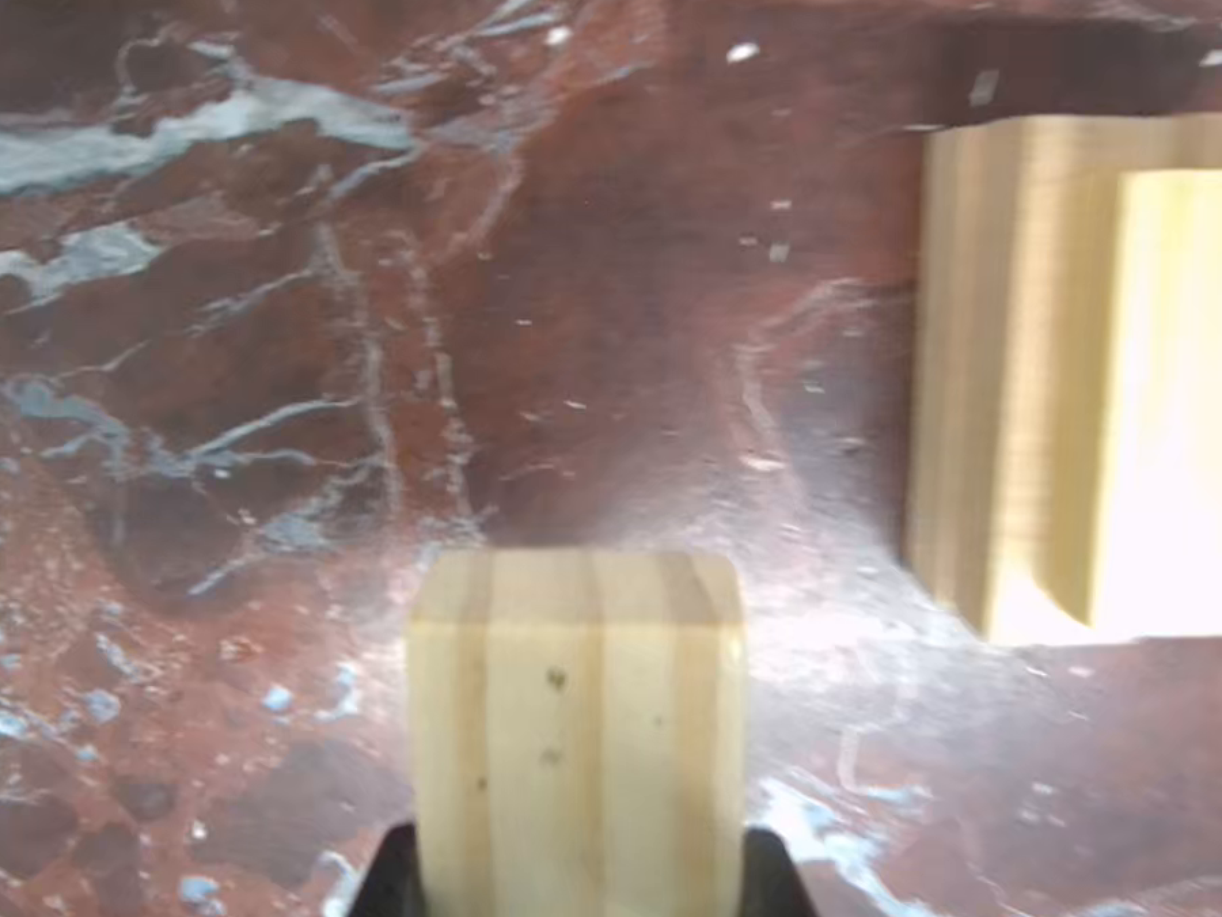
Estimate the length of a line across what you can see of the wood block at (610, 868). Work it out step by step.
Actual size ≈ 2.8 cm
Edges: (421, 868), (740, 868)
Size in the image = 740 - 421 = 319 px
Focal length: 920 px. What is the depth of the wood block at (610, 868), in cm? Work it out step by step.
Depth = focal length × actual size / size in the image = 920 × 2.8 / 319 = 8.1 cm
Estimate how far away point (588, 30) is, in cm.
15.1
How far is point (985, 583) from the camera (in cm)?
14.4
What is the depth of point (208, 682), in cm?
16.2
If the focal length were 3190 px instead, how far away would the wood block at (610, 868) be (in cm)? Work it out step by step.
Depth = focal length × actual size / size in the image = 3190 × 2.8 / 319 = 28.0 cm
